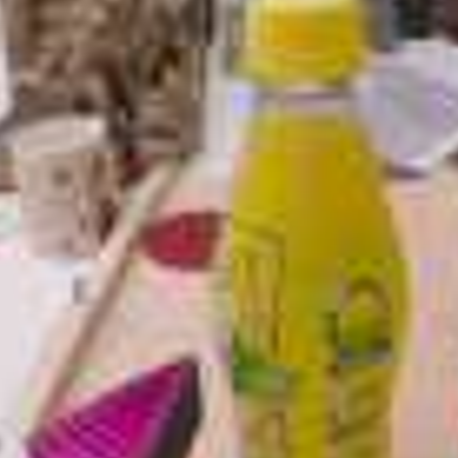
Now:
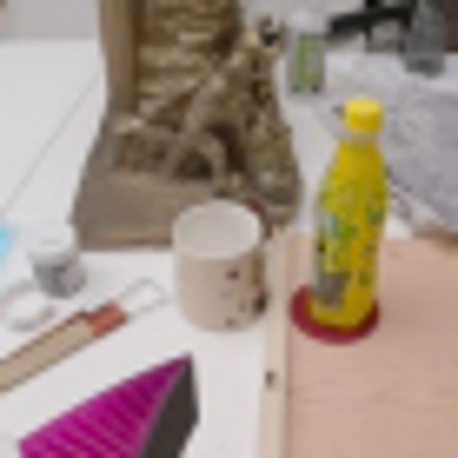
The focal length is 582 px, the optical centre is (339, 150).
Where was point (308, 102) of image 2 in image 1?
[241, 79]
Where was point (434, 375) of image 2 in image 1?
hidden
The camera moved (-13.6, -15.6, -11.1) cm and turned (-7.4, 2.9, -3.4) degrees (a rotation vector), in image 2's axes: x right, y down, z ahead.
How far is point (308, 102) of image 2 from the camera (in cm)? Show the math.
Match in image 1: (241, 79)
Lens distortion: small
Corrected for the turn = (241, 79) rotated by (7.4, -2.9, 3.4) degrees = (214, -7)
Parallax in y = -7 - 102 = -109 px
Pixels from centre = -7 - 150 = -157 px
Depth = (focal length × move down - pixels from centre × move ahead) / parallax = (582 × (-15.6) - (-157) × (-11.1)) / (-109) = (-9079.2 - 1742.7) / (-109) = -10821.9 / (-109) = 99.3 cm
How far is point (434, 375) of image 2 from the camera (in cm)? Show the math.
Match in image 1: hidden, so can't triangulate
Estimated depth ≈ 51.0 cm
